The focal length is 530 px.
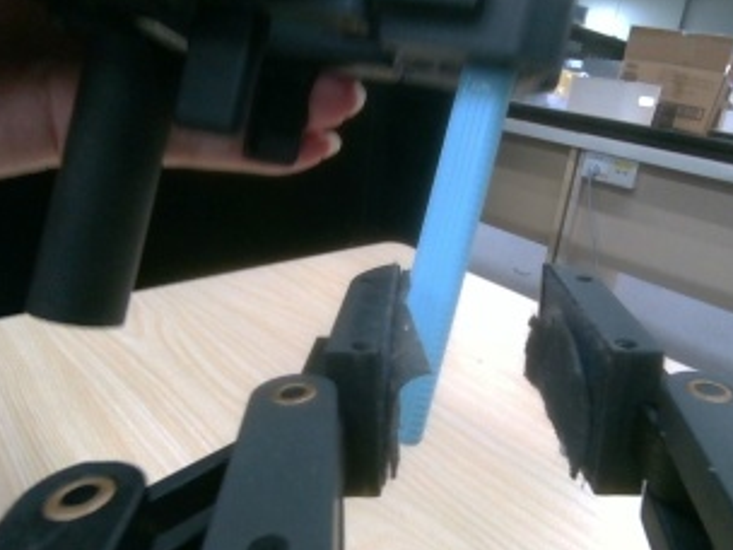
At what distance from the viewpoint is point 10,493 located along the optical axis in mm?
283

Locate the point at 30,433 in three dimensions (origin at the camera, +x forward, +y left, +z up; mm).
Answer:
(323, 192, -91)

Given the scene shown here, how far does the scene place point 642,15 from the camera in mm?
3131

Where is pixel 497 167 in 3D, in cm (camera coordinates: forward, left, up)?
(175.2, -45.1, 36.7)

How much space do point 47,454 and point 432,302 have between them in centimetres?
29.5

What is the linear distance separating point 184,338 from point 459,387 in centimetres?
21.8

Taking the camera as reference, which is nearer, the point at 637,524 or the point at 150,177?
the point at 150,177

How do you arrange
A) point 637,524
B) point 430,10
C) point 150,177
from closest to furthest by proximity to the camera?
point 430,10
point 150,177
point 637,524

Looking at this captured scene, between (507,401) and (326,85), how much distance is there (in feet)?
0.93

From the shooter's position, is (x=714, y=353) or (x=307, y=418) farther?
(x=714, y=353)

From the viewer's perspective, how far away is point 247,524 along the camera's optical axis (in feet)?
0.16

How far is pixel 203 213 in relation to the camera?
4.344 feet

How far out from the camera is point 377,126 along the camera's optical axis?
1.45 metres

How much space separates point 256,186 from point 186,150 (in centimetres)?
123.8

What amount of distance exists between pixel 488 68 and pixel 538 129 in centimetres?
121.6

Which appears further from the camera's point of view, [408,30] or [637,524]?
[637,524]

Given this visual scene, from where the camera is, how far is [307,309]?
491 mm

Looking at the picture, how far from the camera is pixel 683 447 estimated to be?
58 mm

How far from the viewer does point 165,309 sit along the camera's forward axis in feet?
1.54

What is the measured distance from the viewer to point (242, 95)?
0.13 metres

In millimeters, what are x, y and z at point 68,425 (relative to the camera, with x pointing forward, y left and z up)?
(330, 175, -89)

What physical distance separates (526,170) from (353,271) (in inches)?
49.52

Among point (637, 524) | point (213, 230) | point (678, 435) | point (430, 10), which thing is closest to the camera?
point (678, 435)
